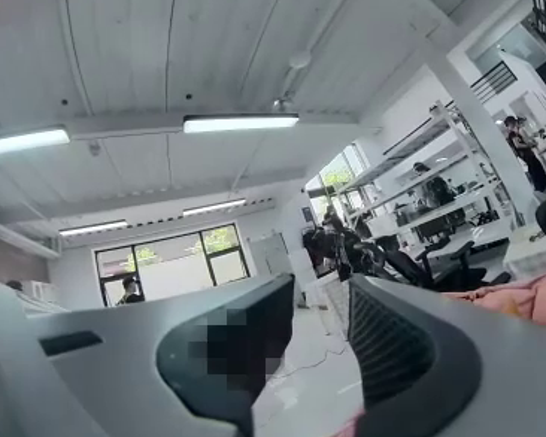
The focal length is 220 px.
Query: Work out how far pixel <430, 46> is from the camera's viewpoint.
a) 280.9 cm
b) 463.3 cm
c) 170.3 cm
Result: c)
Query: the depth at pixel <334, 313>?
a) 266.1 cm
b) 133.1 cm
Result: a)
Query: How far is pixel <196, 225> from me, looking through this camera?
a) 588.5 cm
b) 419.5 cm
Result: a)
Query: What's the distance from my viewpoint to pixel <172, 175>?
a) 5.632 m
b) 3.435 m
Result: b)
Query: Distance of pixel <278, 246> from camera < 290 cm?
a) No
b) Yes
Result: a)
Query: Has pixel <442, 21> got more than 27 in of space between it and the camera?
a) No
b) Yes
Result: b)
